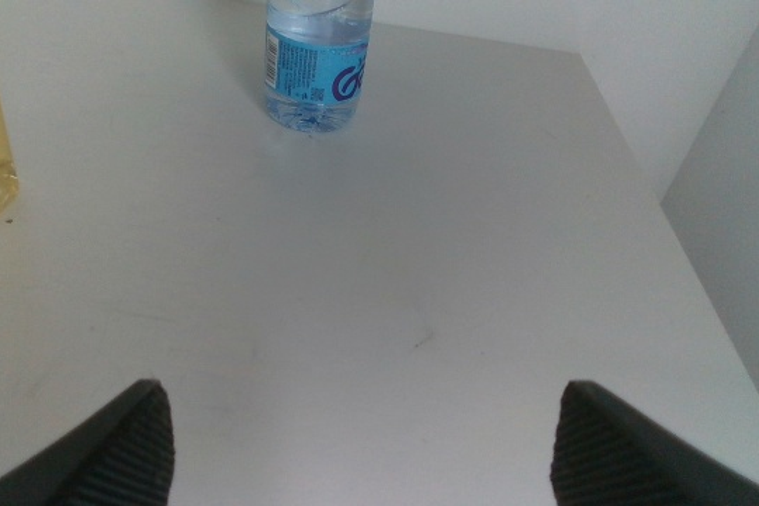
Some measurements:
fingers-to-bottle located at x=316, y=28 vertical offset, tool frame = up by 6.8 cm
the bottle located at x=316, y=28 offset from gripper (L/R) = left by 1.7 cm
forward distance from the jaw tips along the tool axis to the bottle located at x=316, y=28 = 29.8 cm
